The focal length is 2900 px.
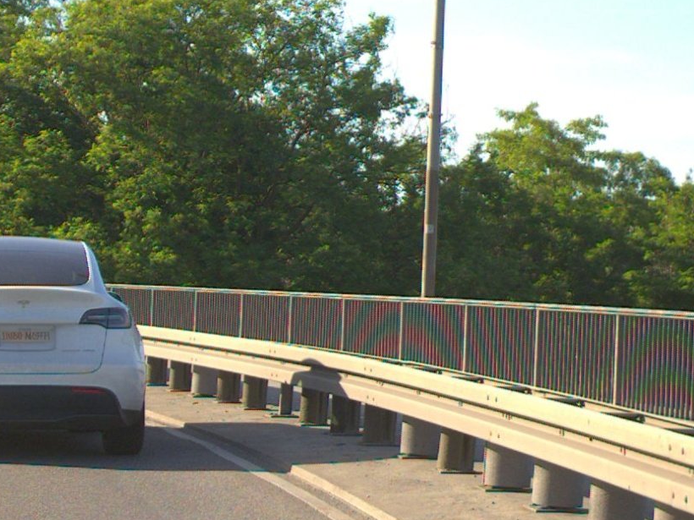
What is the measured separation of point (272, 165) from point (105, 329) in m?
48.3

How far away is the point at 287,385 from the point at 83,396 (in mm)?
6177

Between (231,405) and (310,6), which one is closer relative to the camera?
(231,405)

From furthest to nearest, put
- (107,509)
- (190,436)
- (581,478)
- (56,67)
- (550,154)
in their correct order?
(550,154) > (56,67) > (190,436) > (107,509) > (581,478)

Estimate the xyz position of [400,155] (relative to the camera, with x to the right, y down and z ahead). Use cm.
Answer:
(112, -219, 6077)

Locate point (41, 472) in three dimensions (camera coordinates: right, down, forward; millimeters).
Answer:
(-2049, 1417, 19396)

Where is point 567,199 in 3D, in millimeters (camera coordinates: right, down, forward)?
(5164, -1410, 68049)

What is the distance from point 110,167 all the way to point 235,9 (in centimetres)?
433

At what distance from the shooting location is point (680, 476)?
40.6ft

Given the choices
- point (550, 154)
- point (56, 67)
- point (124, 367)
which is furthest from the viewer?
point (550, 154)

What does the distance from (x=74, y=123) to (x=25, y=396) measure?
45631 millimetres

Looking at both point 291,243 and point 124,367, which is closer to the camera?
point 124,367

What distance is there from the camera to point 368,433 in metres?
22.1

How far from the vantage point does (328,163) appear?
59.7 metres

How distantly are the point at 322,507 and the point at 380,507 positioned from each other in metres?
0.34

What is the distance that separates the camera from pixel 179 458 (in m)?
20.5

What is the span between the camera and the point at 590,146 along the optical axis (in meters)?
79.3

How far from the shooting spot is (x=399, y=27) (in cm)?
6284

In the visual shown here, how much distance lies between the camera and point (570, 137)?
76.6m

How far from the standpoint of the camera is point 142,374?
66.5ft

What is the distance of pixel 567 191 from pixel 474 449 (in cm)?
5555

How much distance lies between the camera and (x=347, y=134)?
61.5 m

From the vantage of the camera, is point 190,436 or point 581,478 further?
point 190,436
